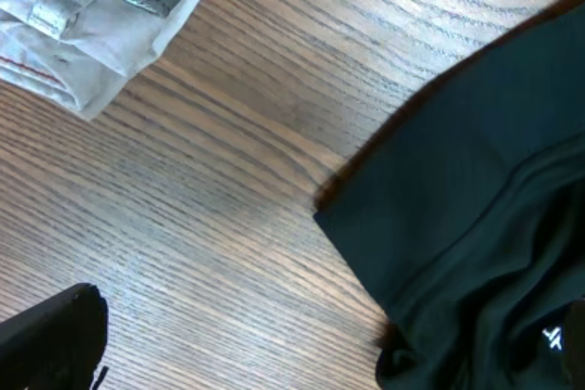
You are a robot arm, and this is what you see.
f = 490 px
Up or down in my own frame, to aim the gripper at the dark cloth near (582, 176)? Down.
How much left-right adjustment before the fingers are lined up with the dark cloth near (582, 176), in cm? Right: 10.9 centimetres.
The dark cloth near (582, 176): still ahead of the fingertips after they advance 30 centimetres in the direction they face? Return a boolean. False
